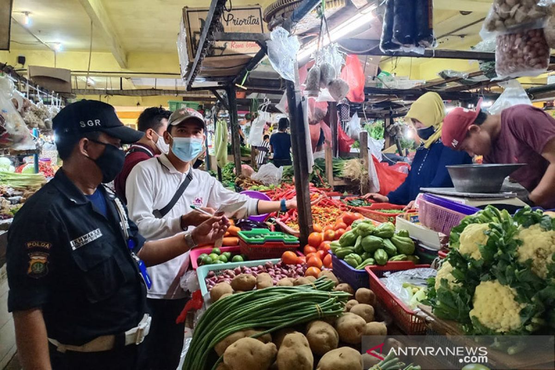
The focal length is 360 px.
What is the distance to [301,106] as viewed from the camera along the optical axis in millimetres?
3109

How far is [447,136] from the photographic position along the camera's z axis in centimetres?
328

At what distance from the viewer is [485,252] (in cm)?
124

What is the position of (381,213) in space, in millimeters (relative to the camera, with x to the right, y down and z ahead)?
(1109, 302, 3789)

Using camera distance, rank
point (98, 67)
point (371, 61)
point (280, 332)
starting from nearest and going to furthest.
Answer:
point (280, 332) → point (371, 61) → point (98, 67)

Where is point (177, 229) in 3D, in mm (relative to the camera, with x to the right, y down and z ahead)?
(-758, 339, 2709)

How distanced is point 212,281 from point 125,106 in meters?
16.2

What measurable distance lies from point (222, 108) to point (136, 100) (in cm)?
947

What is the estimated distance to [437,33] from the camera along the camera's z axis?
30.5 ft

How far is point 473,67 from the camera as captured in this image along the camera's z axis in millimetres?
11219

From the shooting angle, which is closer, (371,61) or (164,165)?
(164,165)

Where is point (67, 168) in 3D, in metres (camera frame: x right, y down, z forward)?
(-1.15, -0.09, 1.95)

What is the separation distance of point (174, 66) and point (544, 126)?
10.3m

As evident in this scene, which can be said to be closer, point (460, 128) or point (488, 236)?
point (488, 236)

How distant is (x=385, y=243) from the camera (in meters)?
2.33

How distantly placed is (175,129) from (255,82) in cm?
322

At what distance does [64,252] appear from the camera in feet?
5.80

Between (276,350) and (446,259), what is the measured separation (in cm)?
82

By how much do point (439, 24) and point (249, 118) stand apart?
5.18m

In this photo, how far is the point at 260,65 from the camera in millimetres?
5945

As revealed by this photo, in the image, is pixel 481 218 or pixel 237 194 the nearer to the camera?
pixel 481 218

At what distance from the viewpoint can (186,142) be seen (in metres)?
3.10

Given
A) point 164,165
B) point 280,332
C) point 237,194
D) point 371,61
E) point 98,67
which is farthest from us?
point 98,67
